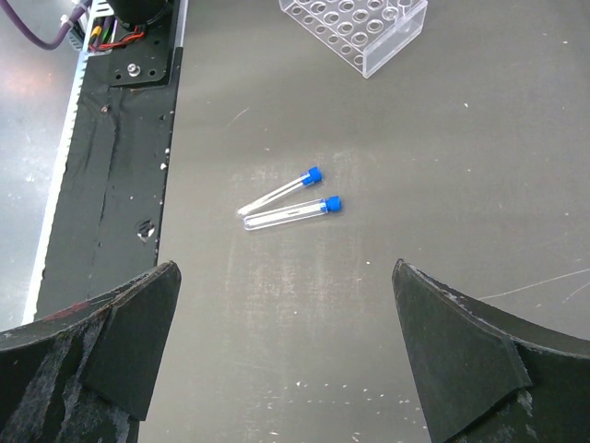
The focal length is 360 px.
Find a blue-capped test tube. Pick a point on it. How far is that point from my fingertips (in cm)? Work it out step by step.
Where the fingertips would meet: at (285, 273), depth ~ 14.9 cm
Blue-capped test tube: at (310, 177), depth ~ 32.2 cm
Ahead = object depth - fingertip depth = 32.2 - 14.9 = 17.3 cm
Right of the fingertips ~ 1.7 cm
Down from the fingertips ~ -6.2 cm
Distance = sqrt(ahead**2 + right**2 + down**2) = sqrt(17.3**2 + 1.7**2 + (-6.2)**2) = 18.5 cm
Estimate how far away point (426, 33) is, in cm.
35.0
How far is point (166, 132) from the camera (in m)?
0.370
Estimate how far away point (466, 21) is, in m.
0.346
